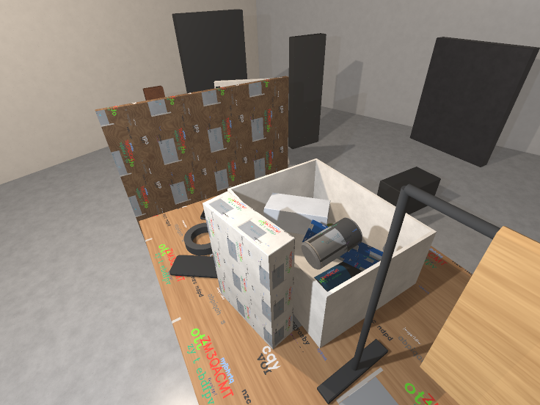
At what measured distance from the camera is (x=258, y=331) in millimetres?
621

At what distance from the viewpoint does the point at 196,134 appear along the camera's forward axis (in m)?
1.120

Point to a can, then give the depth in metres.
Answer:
[331,243], 0.610 metres

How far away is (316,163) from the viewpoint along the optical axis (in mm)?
899

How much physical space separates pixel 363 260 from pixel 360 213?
0.171 meters

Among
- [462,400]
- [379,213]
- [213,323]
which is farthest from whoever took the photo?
[379,213]

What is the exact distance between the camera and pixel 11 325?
1.454 meters

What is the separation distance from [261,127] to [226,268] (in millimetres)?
785

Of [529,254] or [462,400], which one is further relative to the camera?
[462,400]

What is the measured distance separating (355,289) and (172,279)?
1.502 feet

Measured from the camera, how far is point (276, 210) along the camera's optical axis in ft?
2.484

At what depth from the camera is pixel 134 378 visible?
4.062ft

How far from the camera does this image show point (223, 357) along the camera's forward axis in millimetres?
593

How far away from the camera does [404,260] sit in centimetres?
61.1

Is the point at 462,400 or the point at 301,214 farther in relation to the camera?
the point at 301,214

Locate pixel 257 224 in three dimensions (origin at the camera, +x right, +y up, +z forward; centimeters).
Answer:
(-2.1, -3.7, 50.1)

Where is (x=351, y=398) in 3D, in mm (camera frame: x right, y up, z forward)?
(146, -350, 529)

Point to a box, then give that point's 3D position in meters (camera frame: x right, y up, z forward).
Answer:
(296,212), at (0.066, -0.025, 0.747)

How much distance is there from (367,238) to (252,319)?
1.278 feet

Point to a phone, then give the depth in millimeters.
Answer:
(194, 266), 778 millimeters
